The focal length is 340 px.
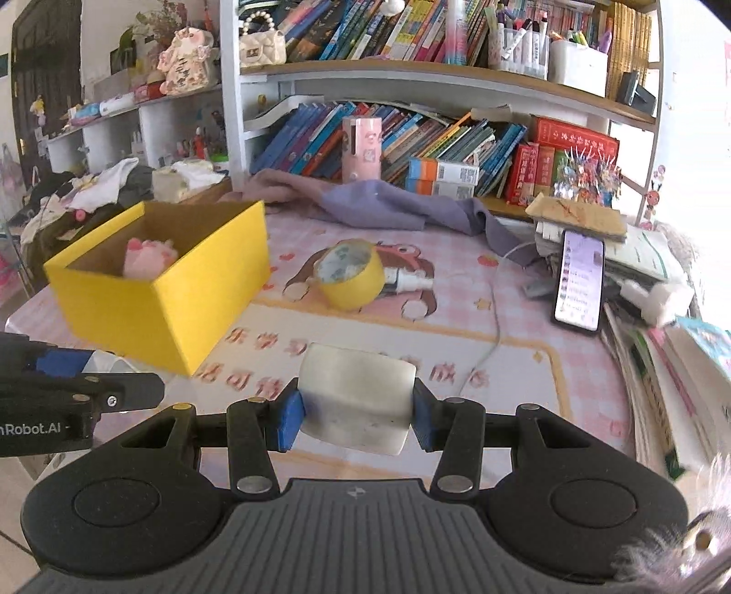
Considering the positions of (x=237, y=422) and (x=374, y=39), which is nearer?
(x=237, y=422)

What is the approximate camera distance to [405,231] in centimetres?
61.6

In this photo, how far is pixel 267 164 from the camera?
2.602 feet

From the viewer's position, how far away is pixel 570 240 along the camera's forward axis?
42.8cm

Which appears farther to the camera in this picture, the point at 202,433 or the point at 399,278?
the point at 399,278

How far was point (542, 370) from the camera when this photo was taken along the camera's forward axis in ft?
1.09

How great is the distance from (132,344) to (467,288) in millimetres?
433

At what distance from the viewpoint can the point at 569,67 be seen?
410 millimetres

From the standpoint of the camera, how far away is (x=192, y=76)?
61.7cm

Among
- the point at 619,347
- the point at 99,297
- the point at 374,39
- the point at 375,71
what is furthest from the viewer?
the point at 375,71

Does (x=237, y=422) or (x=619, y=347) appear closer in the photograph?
(x=237, y=422)

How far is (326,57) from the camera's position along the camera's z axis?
1.993 feet

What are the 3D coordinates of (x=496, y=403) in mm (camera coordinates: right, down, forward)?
(137, 95, 299)

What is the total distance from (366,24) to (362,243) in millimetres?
530

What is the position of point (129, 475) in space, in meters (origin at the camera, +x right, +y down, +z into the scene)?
(-0.045, 0.034, 0.051)

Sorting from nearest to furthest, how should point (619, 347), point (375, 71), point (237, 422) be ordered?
point (237, 422)
point (619, 347)
point (375, 71)

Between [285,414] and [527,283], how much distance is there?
1.580 ft

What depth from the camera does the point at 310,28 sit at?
1.863 feet

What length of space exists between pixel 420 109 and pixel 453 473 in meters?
0.73

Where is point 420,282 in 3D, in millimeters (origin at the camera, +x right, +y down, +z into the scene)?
(85, -29, 438)

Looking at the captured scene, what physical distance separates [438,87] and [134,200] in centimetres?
83.9

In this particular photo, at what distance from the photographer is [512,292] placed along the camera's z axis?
457 millimetres

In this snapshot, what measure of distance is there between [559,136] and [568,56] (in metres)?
0.20
